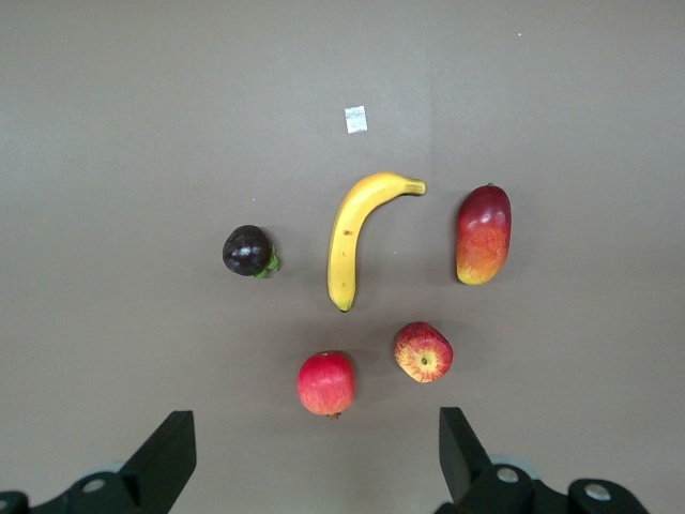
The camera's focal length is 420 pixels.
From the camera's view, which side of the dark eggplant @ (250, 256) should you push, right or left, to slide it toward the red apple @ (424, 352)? left
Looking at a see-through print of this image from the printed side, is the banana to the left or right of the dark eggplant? right
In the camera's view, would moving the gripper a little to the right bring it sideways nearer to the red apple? yes
